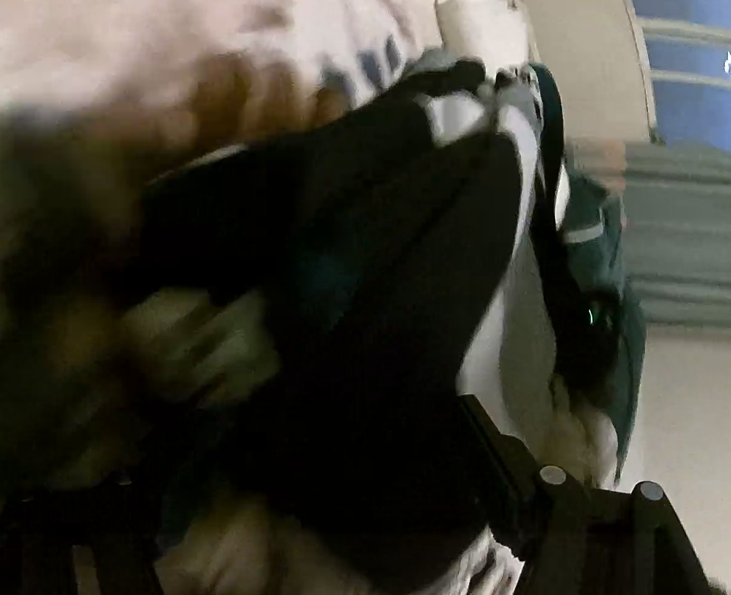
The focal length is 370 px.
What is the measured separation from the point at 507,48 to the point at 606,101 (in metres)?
1.289

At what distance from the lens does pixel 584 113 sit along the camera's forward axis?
1143 millimetres

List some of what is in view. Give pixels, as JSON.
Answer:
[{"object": "garment", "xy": [383, 325]}]

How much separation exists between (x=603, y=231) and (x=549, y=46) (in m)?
0.930

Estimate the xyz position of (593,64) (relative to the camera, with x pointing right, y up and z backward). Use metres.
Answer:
(0.896, 0.887, -1.015)

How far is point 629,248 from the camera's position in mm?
1275

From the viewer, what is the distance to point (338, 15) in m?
0.106

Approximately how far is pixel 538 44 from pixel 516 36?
1.211 metres

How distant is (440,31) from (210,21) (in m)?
0.244

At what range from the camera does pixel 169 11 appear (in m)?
0.053

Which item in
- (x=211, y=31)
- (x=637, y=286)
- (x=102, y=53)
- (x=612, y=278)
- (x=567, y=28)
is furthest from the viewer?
(x=637, y=286)

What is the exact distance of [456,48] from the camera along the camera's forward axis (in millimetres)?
240

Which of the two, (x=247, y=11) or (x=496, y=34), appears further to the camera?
(x=496, y=34)

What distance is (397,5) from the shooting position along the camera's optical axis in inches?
5.90

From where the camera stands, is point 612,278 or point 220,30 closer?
point 220,30

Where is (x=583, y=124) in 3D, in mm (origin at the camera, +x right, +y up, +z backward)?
(876, 677, -1171)

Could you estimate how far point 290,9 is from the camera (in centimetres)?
8.6

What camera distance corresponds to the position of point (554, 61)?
108.6 centimetres
